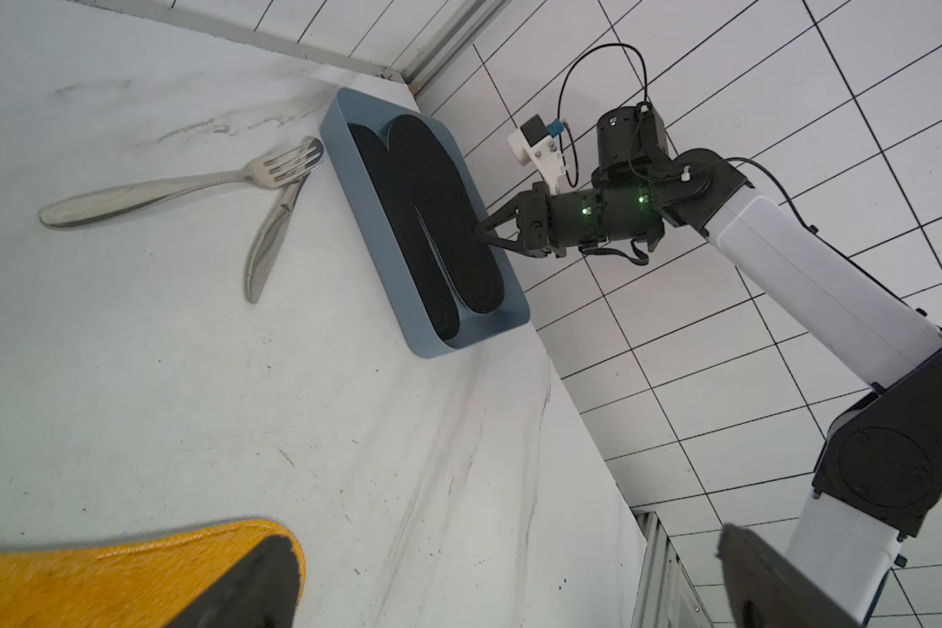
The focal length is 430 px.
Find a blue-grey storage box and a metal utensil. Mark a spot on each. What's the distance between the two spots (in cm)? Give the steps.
Blue-grey storage box: at (353, 109), depth ≈ 45.3 cm
Metal utensil: at (271, 171), depth ≈ 36.4 cm
Difference across the image ≈ 9.4 cm
Depth difference = 45.3 - 36.4 = 8.9 cm
Total distance = √(difference across the image² + depth difference²) = √(9.4² + 8.9²) = 12.9 cm
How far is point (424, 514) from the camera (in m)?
0.353
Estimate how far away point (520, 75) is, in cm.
58.5
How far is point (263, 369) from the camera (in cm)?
29.6
